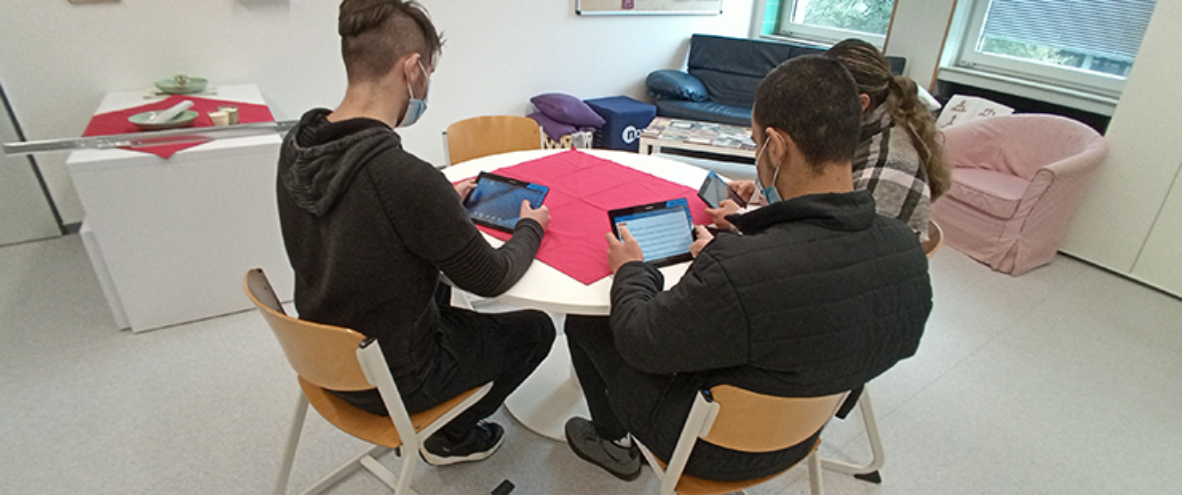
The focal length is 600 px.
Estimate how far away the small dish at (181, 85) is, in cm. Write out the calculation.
Opposite edges: (154, 84), (208, 84)
True size ≈ 25.5 cm
Size in pixels = 208 − 154 = 54 px
Depth = focal length × true size ÷ size in pixels = 600 × 25.5 ÷ 54 = 283.3 cm
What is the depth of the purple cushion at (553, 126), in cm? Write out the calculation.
Opposite edges: (526, 116), (570, 135)
True size ≈ 31.1 cm
Size in pixels = √((570 − 526)² + (135 − 116)²) = 48 px
Depth = focal length × true size ÷ size in pixels = 600 × 31.1 ÷ 48 = 388.8 cm
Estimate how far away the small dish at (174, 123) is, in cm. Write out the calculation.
Opposite edges: (127, 118), (197, 117)
True size ≈ 27.0 cm
Size in pixels = √((197 − 127)² + (118 − 117)²) = 70 px
Depth = focal length × true size ÷ size in pixels = 600 × 27.0 ÷ 70 = 231.4 cm
